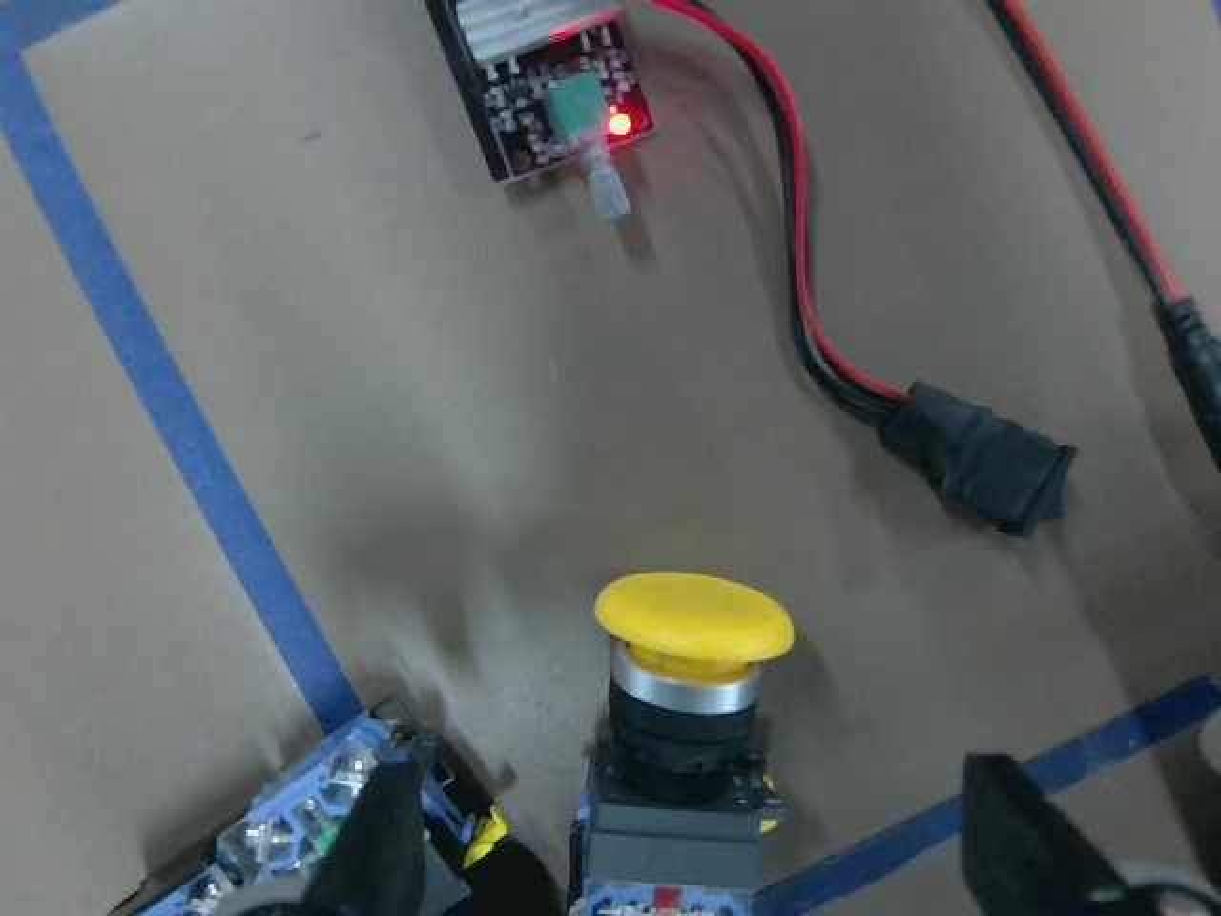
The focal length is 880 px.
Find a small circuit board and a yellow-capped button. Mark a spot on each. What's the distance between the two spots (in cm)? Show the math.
Small circuit board: at (502, 90), depth ≈ 17.6 cm
Yellow-capped button: at (693, 628), depth ≈ 16.3 cm
Offset across the image ≈ 11.1 cm
Depth offset = 17.6 − 16.3 = 1.3 cm
Straight-line distance = √(offset across the image² + depth offset²) = √(11.1² + 1.3²) = 11.2 cm
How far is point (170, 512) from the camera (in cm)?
18.7
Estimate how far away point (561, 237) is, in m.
0.19
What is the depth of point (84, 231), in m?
0.18
